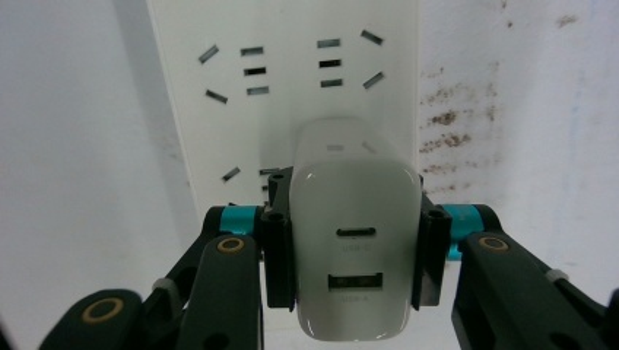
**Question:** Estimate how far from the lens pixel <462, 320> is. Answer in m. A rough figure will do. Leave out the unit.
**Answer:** 0.07

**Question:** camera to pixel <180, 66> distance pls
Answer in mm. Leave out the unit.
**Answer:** 105

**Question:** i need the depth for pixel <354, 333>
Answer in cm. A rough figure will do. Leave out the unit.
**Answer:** 9

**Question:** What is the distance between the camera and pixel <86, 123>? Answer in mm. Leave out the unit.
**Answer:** 139

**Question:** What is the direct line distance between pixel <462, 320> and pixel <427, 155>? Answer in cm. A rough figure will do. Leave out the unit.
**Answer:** 9

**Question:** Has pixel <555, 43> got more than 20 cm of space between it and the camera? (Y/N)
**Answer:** N

